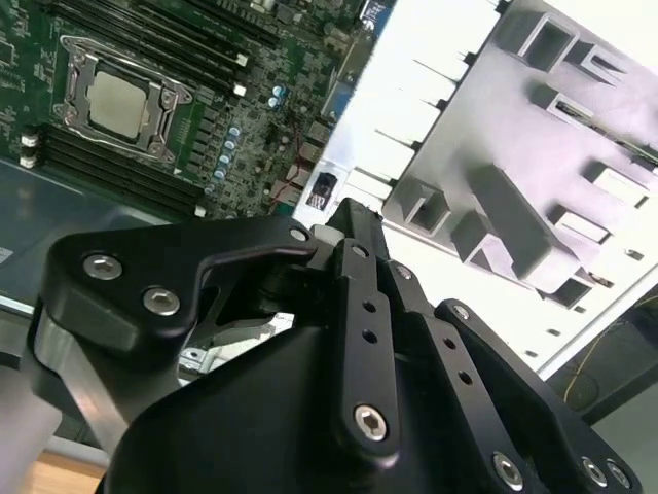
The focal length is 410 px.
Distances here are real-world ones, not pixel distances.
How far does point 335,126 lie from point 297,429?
0.474ft

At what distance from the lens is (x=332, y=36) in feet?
0.97

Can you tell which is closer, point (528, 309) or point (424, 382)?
point (424, 382)

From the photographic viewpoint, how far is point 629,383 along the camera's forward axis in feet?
5.46

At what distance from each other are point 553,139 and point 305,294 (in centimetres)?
32.0

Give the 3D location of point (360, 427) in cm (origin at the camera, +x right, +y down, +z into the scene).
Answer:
(0.5, 2.8, 6.2)

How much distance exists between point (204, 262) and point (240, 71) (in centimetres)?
25.3

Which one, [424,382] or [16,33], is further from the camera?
[16,33]

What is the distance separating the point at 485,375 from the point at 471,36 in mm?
291

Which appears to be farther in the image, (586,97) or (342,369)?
(586,97)

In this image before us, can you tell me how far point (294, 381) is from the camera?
0.07m

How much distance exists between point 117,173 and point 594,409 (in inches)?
83.13

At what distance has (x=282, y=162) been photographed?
0.35 meters

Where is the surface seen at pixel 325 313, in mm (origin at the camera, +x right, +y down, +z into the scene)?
(-1, 17, 102)

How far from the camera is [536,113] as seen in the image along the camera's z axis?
332 mm

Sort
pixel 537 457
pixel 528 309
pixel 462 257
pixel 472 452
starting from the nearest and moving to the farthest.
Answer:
pixel 472 452 < pixel 537 457 < pixel 462 257 < pixel 528 309

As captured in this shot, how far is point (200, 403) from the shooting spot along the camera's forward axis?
6.1 centimetres

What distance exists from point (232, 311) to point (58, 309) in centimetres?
4.3

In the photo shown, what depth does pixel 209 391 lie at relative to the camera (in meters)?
0.06

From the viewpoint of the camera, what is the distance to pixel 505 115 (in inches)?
13.15

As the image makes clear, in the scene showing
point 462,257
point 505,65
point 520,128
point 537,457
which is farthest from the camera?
point 462,257

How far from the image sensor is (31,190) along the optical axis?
34.1 centimetres

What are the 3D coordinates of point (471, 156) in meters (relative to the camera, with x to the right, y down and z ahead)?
(0.126, -0.077, 0.354)
